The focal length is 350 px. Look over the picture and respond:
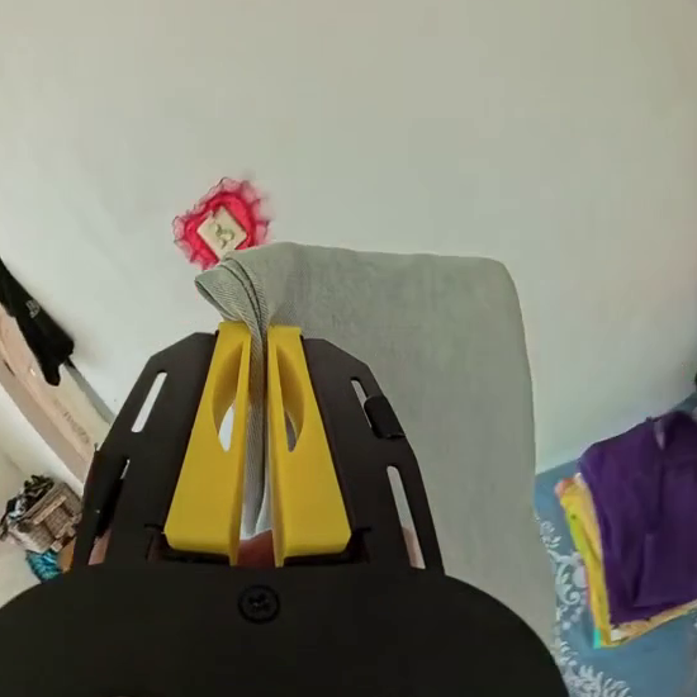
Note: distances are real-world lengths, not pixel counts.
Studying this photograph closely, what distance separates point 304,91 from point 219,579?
71.3 cm

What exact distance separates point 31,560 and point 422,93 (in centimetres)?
338.5

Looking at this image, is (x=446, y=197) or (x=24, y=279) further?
(x=24, y=279)

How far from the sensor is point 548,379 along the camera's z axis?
2.640ft

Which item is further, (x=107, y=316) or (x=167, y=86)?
(x=107, y=316)

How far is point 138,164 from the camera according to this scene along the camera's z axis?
657mm

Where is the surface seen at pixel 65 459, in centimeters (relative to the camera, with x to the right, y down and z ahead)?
(-163.3, 70.0, 158.1)

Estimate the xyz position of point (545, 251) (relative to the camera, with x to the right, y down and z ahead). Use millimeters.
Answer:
(405, -184, 657)

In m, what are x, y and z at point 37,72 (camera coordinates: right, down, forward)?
(-0.813, -0.787, 0.527)

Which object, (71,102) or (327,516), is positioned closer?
(327,516)

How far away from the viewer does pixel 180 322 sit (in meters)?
0.870

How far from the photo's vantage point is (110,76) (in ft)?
1.783

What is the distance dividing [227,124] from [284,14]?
0.251 metres

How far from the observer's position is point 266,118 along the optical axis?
0.582m

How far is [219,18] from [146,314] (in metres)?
0.778

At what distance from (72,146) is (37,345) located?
0.832 meters

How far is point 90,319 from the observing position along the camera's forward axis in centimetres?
94.2

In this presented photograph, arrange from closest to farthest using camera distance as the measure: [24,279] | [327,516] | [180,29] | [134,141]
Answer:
[327,516]
[180,29]
[134,141]
[24,279]

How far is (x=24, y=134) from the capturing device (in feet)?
2.076

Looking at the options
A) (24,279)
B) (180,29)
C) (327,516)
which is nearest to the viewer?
(327,516)

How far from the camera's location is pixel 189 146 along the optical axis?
0.625m

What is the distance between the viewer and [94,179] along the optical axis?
690 millimetres

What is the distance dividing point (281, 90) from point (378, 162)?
229 millimetres
